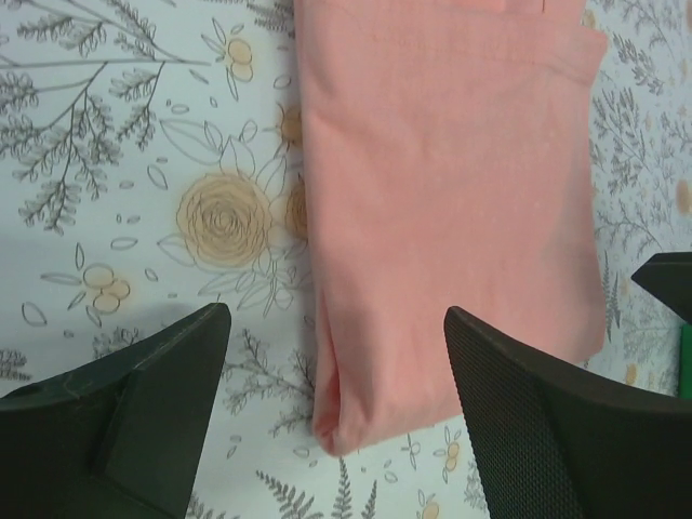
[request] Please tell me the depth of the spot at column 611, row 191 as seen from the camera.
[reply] 35.7 cm
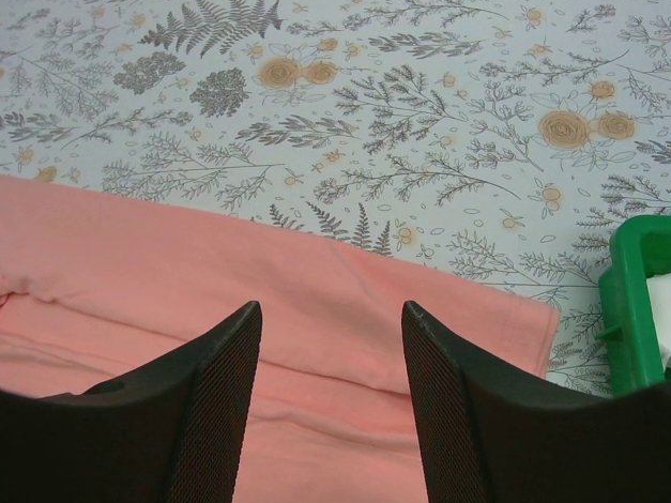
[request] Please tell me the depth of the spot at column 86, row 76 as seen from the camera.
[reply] 43.7 cm
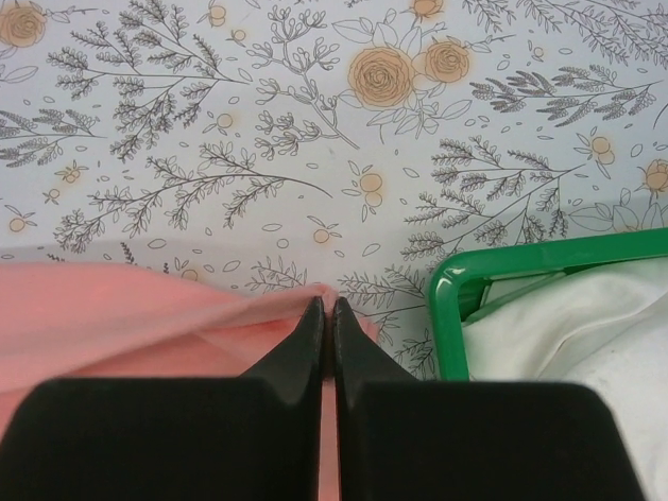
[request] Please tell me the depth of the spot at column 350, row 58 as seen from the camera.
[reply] 25.0 cm
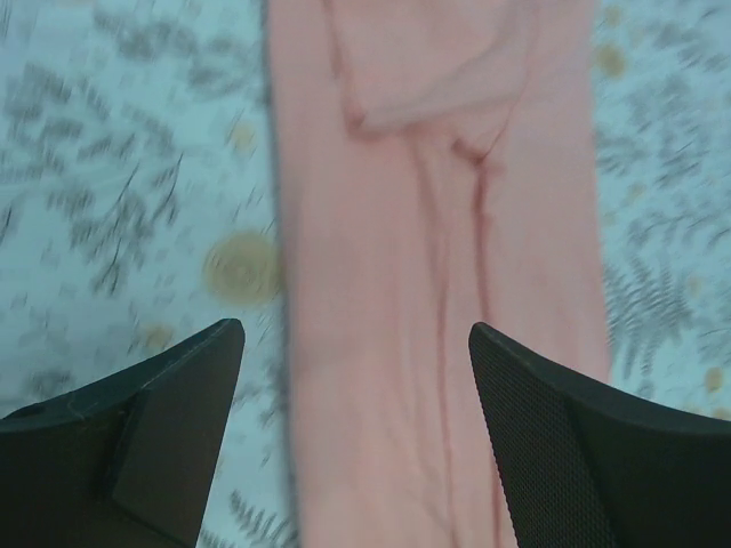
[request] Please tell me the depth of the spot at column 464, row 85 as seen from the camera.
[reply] 28.6 cm
